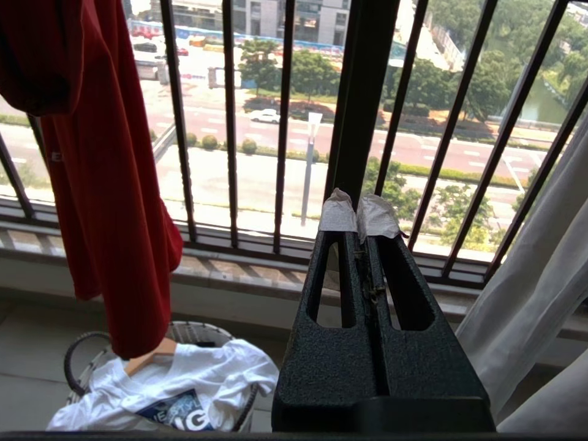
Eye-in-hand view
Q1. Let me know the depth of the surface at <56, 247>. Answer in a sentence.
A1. From the lens, the surface at <56, 247> is about 4.2 feet away.

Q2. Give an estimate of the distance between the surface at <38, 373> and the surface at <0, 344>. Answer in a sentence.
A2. The surface at <38, 373> and the surface at <0, 344> sit about 0.6 feet from each other.

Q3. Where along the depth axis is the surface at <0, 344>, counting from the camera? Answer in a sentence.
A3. The camera is separated from the surface at <0, 344> by 4.4 feet.

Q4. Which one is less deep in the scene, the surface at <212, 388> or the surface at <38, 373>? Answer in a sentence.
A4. For the surface at <212, 388> versus the surface at <38, 373>, closer to the camera is the surface at <212, 388>.

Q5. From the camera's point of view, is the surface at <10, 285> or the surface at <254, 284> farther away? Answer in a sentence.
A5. Comparing how far the surface at <254, 284> and the surface at <10, 285> are from the camera, the farther is the surface at <10, 285>.

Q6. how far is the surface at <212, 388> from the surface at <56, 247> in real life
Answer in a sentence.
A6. The distance from the surface at <56, 247> to the surface at <212, 388> is 2.5 feet.

